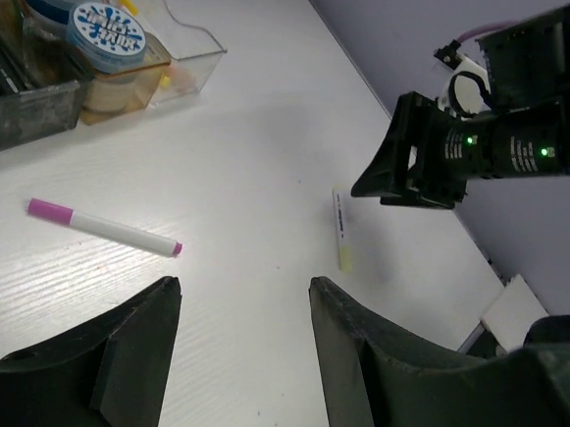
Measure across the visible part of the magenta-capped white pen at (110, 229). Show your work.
Physical size ~ 12.3 cm
Edge pixels: (28, 205), (180, 251)
Size in the image = sqrt((180 - 28)**2 + (251 - 205)**2) = 159 px
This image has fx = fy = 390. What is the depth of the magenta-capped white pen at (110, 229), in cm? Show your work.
Distance = focal length * physical size / size in the image = 390 * 12.3 / 159 = 30.2 cm
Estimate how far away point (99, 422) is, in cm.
7.8
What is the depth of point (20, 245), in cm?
27.8
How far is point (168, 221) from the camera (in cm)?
35.2
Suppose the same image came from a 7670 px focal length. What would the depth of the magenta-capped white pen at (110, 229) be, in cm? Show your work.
Distance = focal length * physical size / size in the image = 7670 * 12.3 / 159 = 593.3 cm
